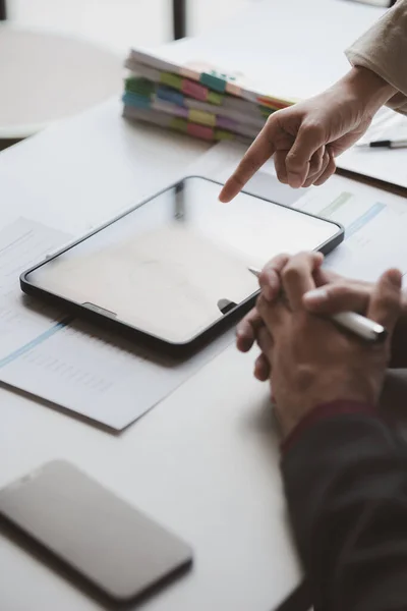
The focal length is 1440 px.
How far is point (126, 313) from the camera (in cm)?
124.1
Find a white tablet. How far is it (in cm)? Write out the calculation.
Position in the image: (176, 262)
Endpoints: (26, 292), (338, 225)
Size in the image = √((338 − 26)² + (292 − 225)²) = 319 px
Actual size ≈ 29.1 cm
Distance from the camera = focal length × actual size ÷ size in the image = 1440 × 29.1 ÷ 319 = 131.4 cm
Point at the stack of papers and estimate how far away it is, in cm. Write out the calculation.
Position in the image: (194, 100)
Endpoints: (125, 81), (290, 104)
Size in the image = √((290 − 125)² + (104 − 81)²) = 167 px
Actual size ≈ 18.6 cm
Distance from the camera = focal length × actual size ÷ size in the image = 1440 × 18.6 ÷ 167 = 160.4 cm
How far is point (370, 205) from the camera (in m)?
1.460
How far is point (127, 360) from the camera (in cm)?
120.2
